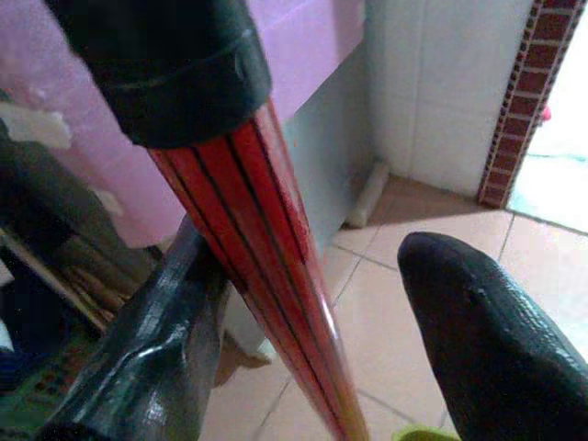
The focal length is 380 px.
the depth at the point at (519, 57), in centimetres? I'd estimate 68.9 cm.
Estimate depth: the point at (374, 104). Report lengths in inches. About 37.3 in from the camera.
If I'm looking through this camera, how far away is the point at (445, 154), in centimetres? It's about 93.6 cm away.
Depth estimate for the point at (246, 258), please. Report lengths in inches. Maybe 2.6 in.
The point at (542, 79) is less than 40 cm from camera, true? No.
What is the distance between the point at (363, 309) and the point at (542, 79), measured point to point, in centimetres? The distance is about 57.8 cm.
